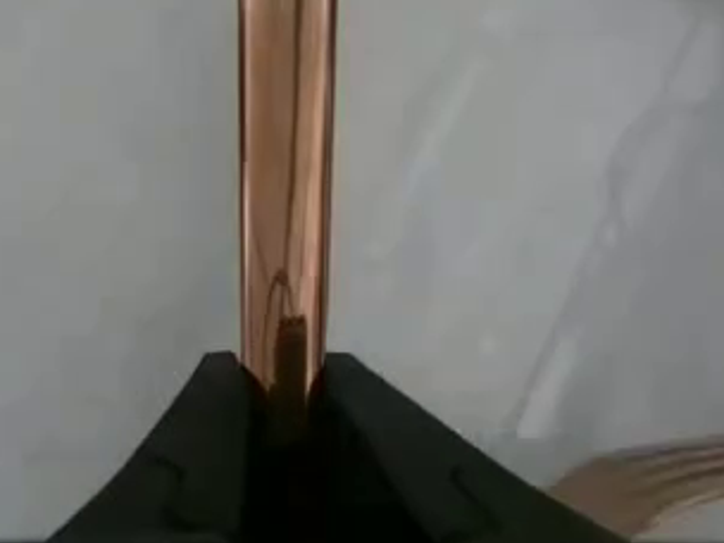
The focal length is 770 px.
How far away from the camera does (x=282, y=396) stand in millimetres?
92

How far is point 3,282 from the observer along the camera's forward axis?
141 mm

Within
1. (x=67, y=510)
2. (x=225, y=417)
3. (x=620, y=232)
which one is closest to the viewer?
(x=225, y=417)

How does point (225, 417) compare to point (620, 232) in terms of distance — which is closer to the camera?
point (225, 417)

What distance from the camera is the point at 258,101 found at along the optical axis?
0.097 m

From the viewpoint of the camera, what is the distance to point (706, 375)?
15.2 centimetres

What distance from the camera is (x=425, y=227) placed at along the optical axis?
0.499ft

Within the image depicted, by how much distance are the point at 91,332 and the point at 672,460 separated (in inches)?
4.23

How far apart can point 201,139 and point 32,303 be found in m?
0.047

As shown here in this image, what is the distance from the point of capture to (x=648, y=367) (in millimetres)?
152

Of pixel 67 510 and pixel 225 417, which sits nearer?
pixel 225 417

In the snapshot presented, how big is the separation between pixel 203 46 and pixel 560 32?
7.2 cm

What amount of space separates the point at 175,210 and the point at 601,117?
8.5 cm

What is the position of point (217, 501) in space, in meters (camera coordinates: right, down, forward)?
(-0.012, 0.019, 0.064)

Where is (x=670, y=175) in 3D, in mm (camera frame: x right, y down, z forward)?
(57, -19, 159)

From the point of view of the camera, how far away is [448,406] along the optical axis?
0.479 ft

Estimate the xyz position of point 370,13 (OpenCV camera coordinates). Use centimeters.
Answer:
(0.1, -5.3, 15.9)

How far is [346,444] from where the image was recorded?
0.082 metres

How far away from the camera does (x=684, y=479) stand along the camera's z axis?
0.148 metres

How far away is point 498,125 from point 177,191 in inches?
2.54

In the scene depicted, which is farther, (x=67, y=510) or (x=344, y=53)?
(x=344, y=53)

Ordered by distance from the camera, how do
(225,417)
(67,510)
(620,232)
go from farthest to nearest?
1. (620,232)
2. (67,510)
3. (225,417)

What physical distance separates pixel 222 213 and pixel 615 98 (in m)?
0.080
